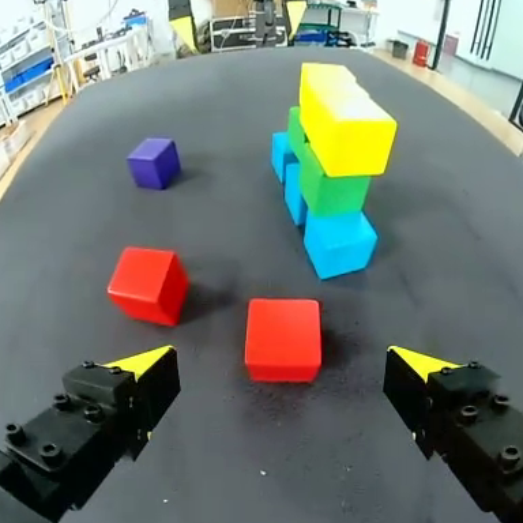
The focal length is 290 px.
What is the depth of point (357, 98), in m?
0.123
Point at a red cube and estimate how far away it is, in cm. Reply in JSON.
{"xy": [285, 335], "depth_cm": 11.1}
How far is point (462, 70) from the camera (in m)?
2.981
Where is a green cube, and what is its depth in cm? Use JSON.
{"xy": [330, 198], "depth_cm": 14.3}
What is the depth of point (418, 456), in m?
0.101
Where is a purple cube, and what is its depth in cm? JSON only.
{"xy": [154, 164], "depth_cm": 19.1}
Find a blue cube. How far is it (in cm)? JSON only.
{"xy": [342, 240], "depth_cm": 14.8}
